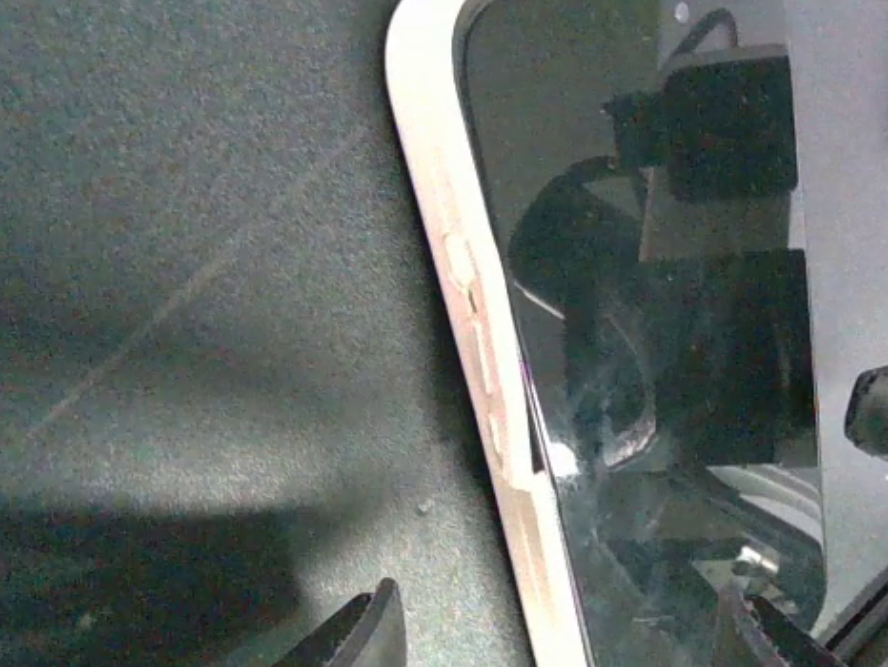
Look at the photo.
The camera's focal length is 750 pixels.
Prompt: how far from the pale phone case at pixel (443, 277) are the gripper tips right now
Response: Roughly 4.9 centimetres.

